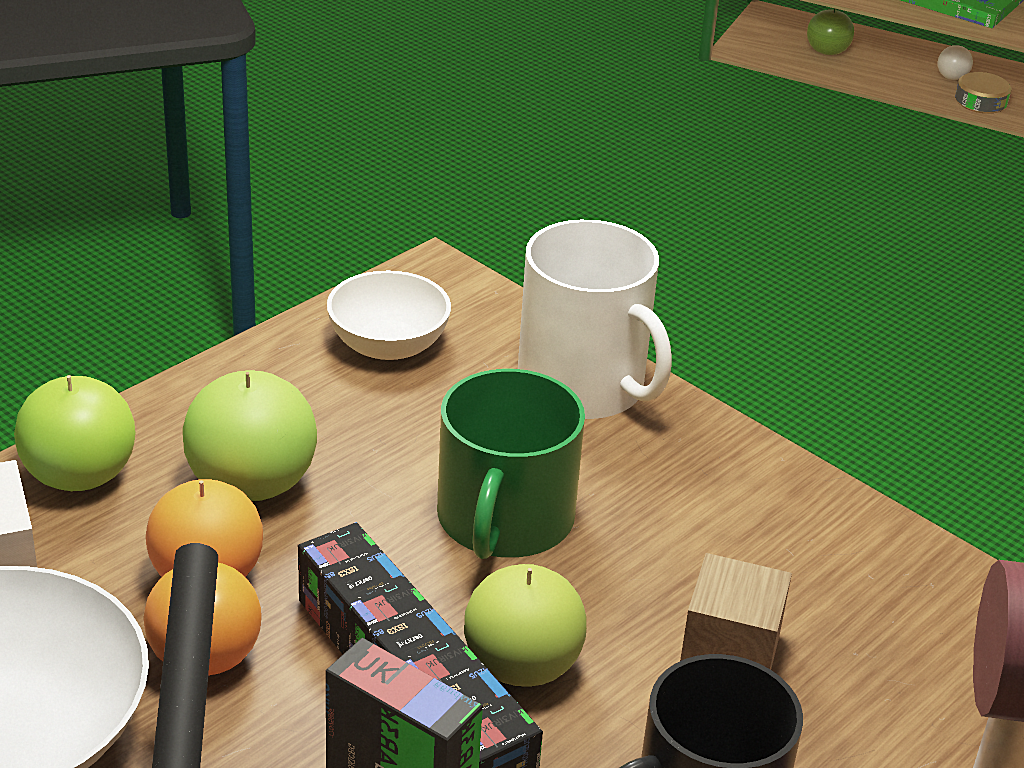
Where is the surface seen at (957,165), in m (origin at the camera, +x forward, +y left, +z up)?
(2.781, -0.685, 0.336)

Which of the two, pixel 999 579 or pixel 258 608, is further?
pixel 258 608

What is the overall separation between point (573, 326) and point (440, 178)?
1.53 m

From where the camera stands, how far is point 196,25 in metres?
2.00

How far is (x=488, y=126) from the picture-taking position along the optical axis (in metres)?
2.80

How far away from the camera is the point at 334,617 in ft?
3.32

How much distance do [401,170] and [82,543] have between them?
164.9cm

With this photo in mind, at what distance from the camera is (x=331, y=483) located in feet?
3.74

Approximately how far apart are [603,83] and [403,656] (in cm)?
208.5

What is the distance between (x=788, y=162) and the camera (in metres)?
2.76

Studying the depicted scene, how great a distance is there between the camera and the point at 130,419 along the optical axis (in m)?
1.11

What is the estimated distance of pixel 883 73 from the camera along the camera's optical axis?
9.864ft

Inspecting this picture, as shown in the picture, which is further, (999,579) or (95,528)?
(95,528)

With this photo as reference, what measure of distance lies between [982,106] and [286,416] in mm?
2074

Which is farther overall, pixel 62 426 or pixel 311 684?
pixel 62 426

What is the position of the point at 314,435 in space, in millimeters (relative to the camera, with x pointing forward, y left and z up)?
(1107, 121, -32)

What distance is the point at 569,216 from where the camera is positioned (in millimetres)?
2598
